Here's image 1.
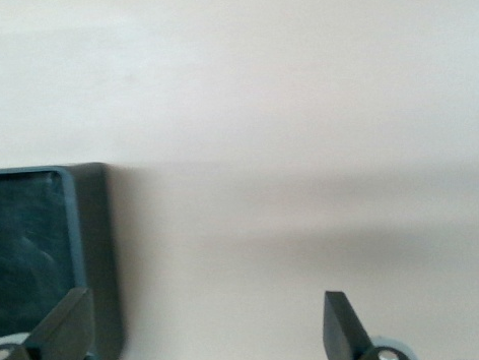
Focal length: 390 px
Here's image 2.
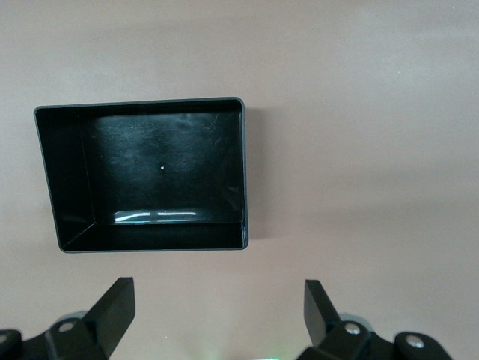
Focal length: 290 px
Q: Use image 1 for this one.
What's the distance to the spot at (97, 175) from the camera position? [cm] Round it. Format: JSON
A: {"result_cm": 40}
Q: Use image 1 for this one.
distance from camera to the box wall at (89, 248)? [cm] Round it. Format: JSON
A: {"result_cm": 36}
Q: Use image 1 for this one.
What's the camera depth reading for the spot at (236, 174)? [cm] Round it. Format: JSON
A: {"result_cm": 41}
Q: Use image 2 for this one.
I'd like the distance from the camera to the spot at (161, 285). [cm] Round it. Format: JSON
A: {"result_cm": 59}
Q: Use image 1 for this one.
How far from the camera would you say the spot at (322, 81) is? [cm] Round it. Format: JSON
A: {"result_cm": 39}
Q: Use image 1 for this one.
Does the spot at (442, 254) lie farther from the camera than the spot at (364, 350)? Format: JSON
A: {"result": true}
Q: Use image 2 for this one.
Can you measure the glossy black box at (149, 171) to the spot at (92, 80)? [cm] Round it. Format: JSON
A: {"result_cm": 19}
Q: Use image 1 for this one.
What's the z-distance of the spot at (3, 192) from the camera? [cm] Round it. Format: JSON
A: {"result_cm": 40}
